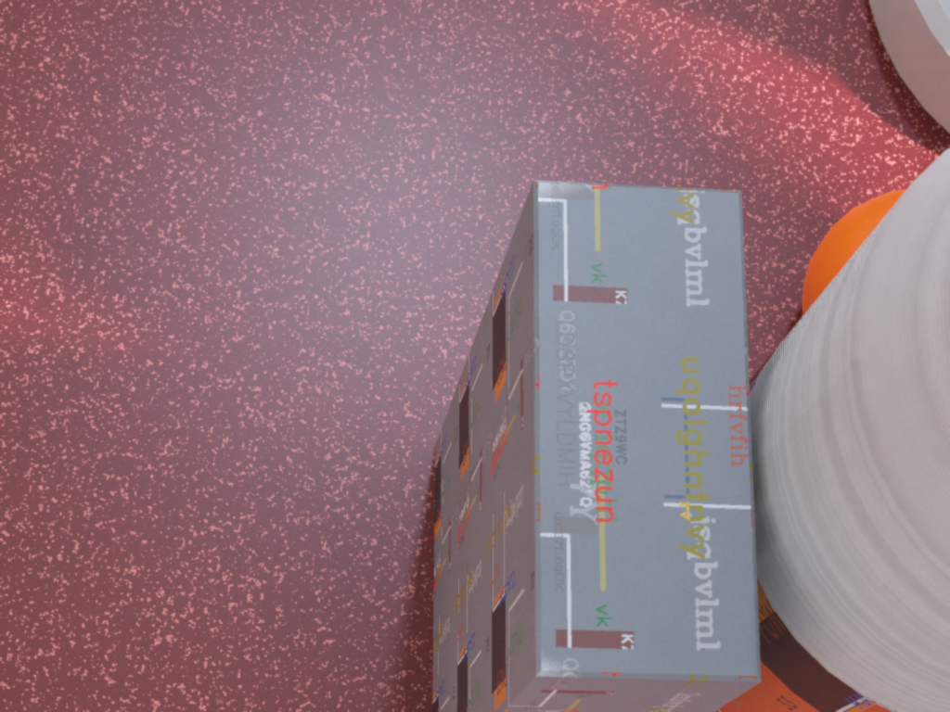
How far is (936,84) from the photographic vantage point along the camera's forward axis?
0.565 m

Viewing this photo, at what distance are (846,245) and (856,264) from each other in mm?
200

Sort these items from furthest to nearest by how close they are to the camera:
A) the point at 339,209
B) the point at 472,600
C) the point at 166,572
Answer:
the point at 339,209
the point at 166,572
the point at 472,600

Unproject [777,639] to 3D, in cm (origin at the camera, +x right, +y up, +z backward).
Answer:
(5.6, -5.2, -37.6)

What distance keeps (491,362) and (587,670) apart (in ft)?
0.314

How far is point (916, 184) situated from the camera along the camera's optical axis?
312 mm

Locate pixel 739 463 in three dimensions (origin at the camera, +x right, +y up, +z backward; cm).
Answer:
(4.6, -1.9, -35.4)

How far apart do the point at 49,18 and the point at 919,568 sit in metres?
0.335

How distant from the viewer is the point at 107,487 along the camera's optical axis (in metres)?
0.519

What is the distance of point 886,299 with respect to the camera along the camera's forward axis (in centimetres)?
30.1

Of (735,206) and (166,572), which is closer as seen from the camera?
(735,206)

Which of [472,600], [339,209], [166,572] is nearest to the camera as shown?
[472,600]

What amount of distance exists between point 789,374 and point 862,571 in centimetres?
3.8

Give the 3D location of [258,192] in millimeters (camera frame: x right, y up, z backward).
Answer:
(-58, 44, -549)

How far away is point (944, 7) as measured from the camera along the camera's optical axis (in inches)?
21.73

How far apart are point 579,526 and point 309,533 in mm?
186

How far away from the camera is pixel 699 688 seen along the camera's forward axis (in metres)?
0.350

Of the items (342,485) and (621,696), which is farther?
(342,485)

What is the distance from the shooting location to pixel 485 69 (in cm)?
56.9

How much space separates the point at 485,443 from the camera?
42.2 centimetres

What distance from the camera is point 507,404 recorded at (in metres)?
0.390

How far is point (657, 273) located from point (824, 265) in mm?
168
